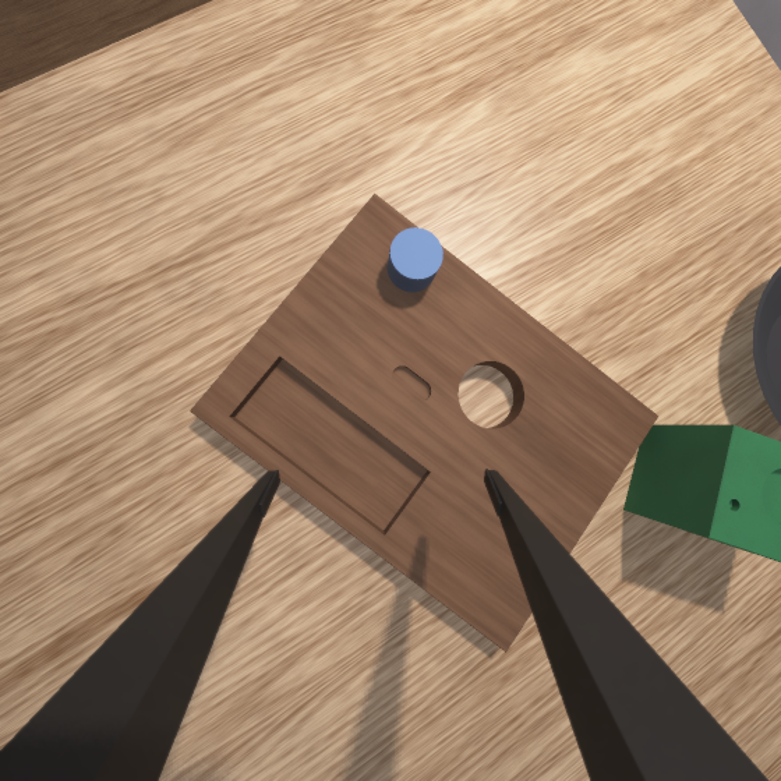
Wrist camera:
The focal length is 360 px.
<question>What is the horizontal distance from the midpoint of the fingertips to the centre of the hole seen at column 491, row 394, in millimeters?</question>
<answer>76 mm</answer>
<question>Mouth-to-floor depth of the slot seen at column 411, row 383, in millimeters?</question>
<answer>4 mm</answer>
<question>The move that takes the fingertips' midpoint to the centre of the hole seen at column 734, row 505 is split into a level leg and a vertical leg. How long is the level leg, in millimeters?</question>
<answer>170 mm</answer>
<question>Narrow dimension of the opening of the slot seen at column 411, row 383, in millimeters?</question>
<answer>12 mm</answer>
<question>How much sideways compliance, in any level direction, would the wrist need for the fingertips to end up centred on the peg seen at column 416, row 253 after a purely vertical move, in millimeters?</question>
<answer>112 mm</answer>
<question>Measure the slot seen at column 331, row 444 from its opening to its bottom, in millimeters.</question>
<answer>9 mm</answer>
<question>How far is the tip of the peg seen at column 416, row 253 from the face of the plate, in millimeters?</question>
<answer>19 mm</answer>
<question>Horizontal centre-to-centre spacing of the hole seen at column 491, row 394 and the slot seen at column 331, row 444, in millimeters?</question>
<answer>95 mm</answer>
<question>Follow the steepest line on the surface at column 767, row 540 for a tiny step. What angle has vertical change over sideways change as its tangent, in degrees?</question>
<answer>0 degrees</answer>
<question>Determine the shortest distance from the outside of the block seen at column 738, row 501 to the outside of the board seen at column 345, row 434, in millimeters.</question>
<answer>5 mm</answer>
